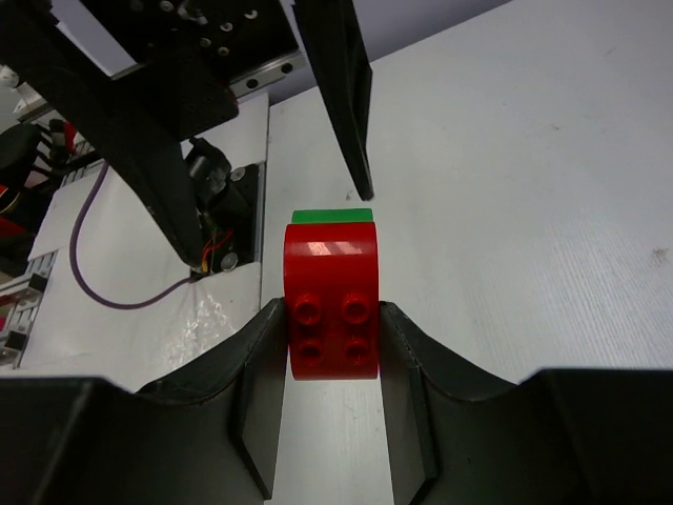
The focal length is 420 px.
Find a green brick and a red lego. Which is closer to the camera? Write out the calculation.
Green brick: at (323, 215), depth ≈ 15.8 cm
Red lego: at (330, 268), depth ≈ 13.7 cm
Comparison: 13.7 < 15.8
Answer: red lego
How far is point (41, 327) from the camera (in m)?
0.73
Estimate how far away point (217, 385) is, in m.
0.07
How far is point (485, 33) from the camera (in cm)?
63.3
